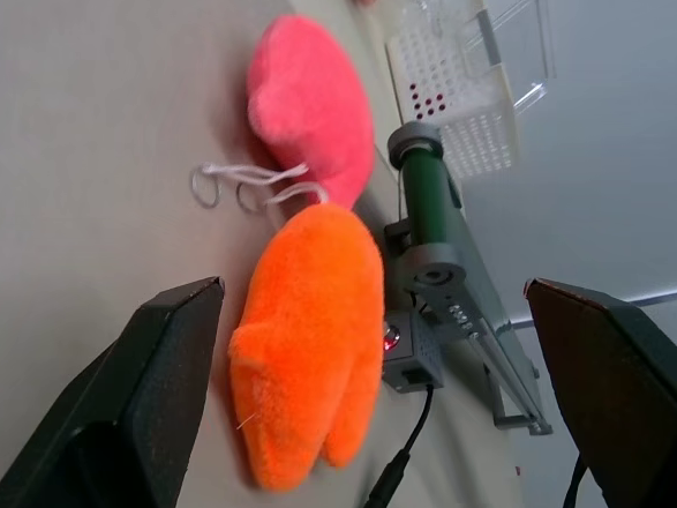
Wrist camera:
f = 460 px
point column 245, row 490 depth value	14.9 centimetres
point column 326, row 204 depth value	19.1 centimetres
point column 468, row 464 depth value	46.3 centimetres
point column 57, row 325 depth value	11.3 centimetres
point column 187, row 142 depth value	18.0 centimetres
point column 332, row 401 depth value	15.9 centimetres
